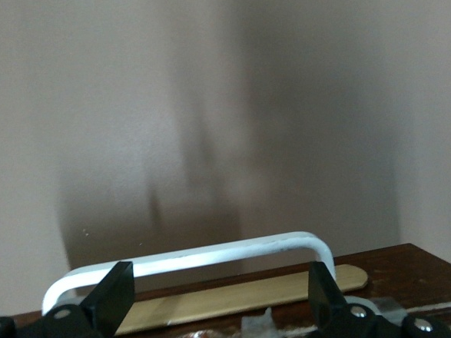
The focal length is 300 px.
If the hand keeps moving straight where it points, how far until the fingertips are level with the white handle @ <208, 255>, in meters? 0.011
